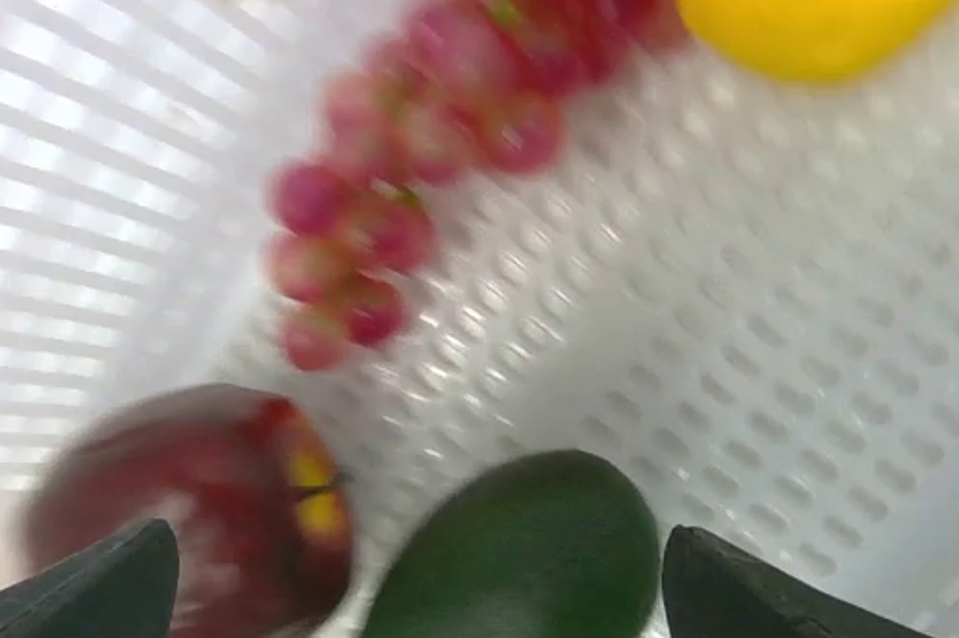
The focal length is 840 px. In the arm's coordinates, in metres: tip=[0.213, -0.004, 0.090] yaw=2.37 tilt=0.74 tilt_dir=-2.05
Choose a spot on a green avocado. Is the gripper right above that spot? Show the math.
Green avocado: at (506, 592)
Spot straight below the gripper: (479, 474)
Error right in the image ≈ 0.010 m
Error up in the image ≈ -0.022 m
Image right, in the arm's axes = (cos(yaw), sin(yaw)) = (cos(2.37), sin(2.37)) = (-0.717, 0.697)
Image up, in the arm's axes = (-sin(yaw), cos(yaw)) = (-0.697, -0.717)
Move = error right * image right + error up * image up = 0.010 * (-0.717, 0.697) + (-0.022) * (-0.697, -0.717) = (0.008, 0.023) m
Goal = tip + move = (0.213, -0.004) + (0.008, 0.023) = (0.221, 0.019) m
Distance to move = sqrt(0.008^2 + 0.023^2) = 0.024 m
Lined up (within 0.02 m)? 0.024 >= 0.02, so no
